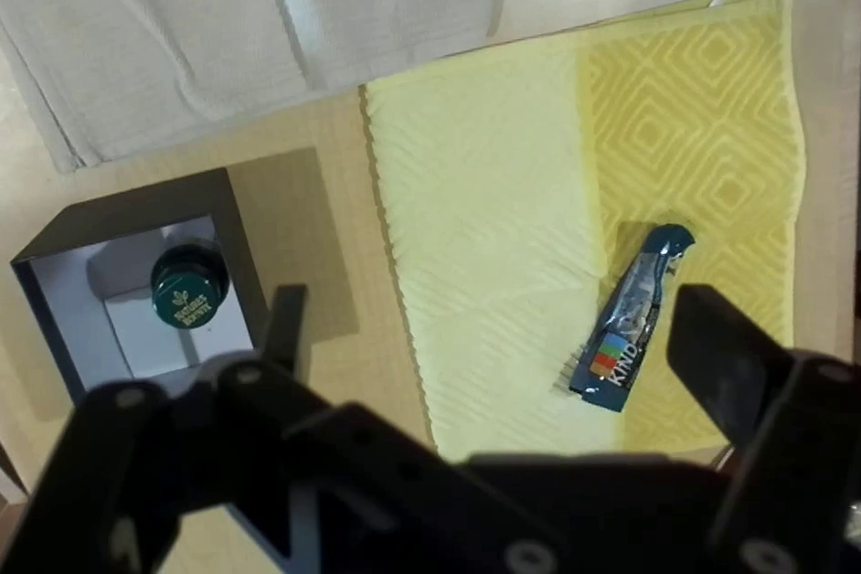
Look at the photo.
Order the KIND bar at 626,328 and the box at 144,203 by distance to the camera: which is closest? The box
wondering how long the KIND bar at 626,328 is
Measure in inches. 6 inches
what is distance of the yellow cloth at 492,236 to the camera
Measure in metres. 0.53 metres
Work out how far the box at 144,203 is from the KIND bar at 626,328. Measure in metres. 0.39 metres
